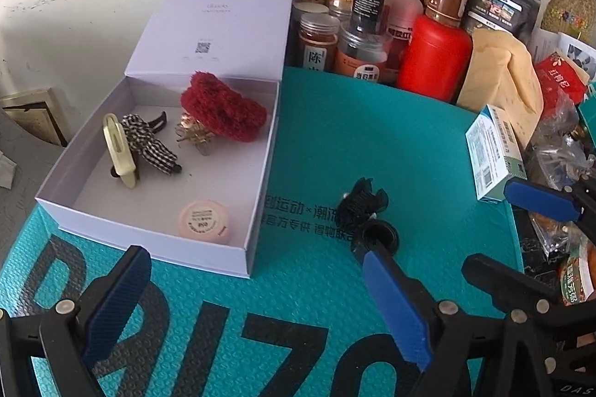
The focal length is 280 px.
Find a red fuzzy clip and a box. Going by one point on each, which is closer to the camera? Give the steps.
Red fuzzy clip: pixel (230, 114), depth ~ 30.1 cm
Box: pixel (222, 17), depth ~ 38.7 cm
Compare the depths: 30.1 < 38.7
Closer to the camera: red fuzzy clip
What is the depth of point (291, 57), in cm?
43.1
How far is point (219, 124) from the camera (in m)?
0.304
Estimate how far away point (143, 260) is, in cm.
10.5
